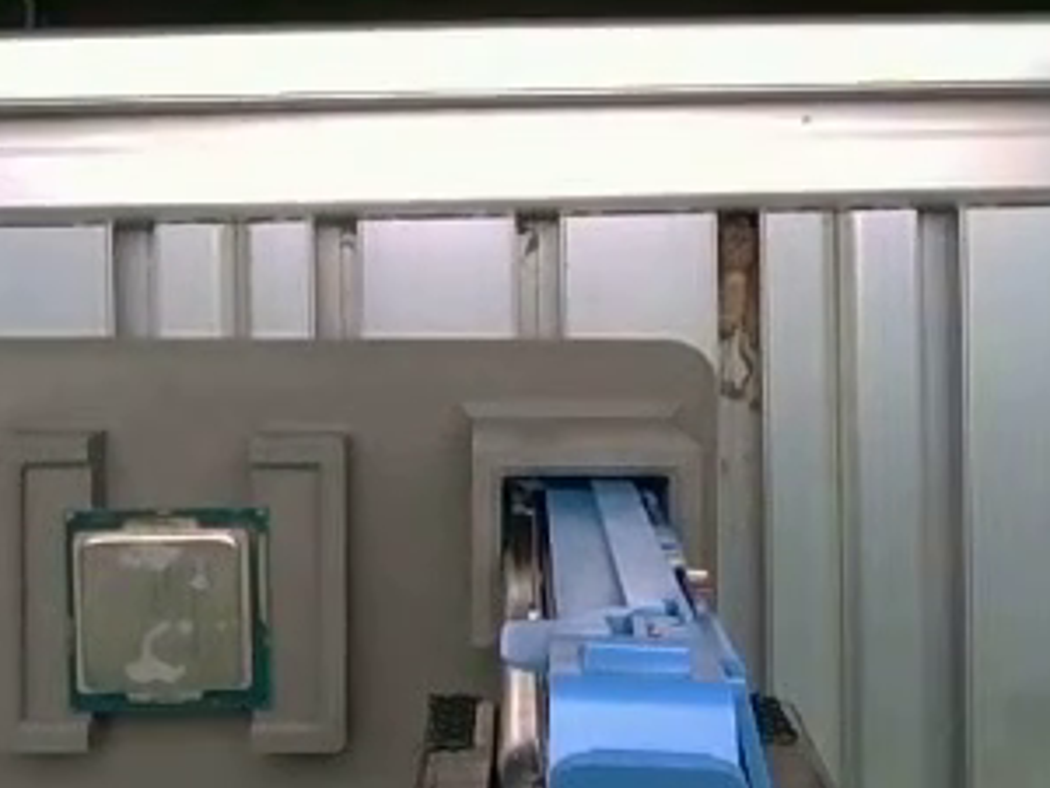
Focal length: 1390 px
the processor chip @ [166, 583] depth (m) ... 0.254
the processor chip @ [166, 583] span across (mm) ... 35
